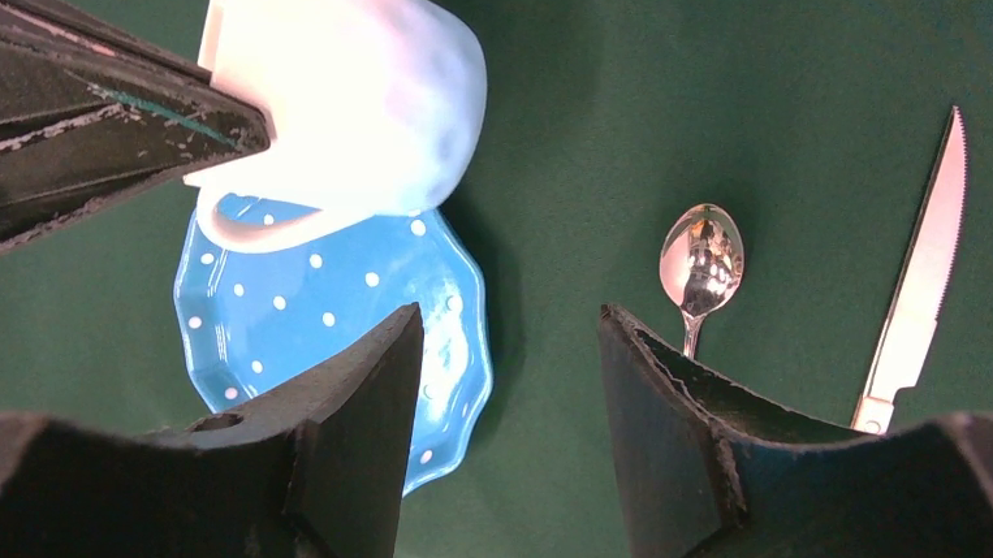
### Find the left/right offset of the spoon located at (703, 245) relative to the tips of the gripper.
79 millimeters right

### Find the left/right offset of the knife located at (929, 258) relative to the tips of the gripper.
168 millimeters right

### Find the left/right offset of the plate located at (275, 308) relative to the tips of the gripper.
136 millimeters left

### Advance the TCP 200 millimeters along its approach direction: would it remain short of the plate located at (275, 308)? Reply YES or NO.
NO

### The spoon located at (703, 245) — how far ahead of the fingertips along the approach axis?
~66 millimeters

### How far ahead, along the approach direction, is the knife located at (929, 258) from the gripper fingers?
~58 millimeters

